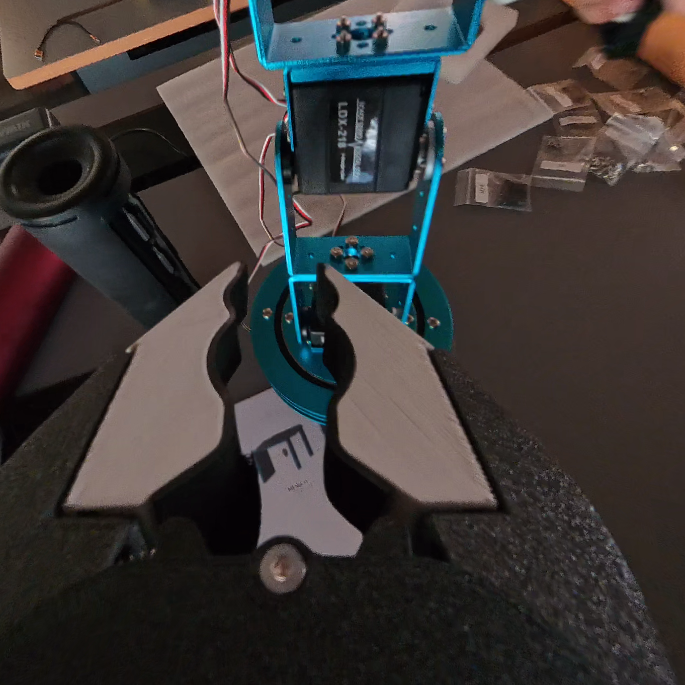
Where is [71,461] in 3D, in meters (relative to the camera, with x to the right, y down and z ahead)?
(-0.047, 0.020, 0.065)

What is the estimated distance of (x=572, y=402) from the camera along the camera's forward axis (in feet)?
1.010

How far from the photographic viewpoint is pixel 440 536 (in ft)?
0.216

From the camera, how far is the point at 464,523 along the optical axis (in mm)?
67

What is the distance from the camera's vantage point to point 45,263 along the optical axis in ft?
0.965

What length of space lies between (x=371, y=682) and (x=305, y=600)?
0.034ft

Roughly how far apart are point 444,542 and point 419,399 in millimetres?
28

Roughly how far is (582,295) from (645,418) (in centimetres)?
9.3

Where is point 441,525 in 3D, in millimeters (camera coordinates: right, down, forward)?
(14, 27, 66)

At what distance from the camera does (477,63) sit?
0.415 m

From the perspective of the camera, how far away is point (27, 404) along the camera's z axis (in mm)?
300

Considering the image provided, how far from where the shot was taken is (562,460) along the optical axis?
11.63 inches

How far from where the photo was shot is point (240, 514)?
0.276 m

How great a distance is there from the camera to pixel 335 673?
0.047 m

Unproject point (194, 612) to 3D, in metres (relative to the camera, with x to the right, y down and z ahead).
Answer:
(-0.018, 0.031, 0.049)

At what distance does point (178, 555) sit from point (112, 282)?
0.629 ft
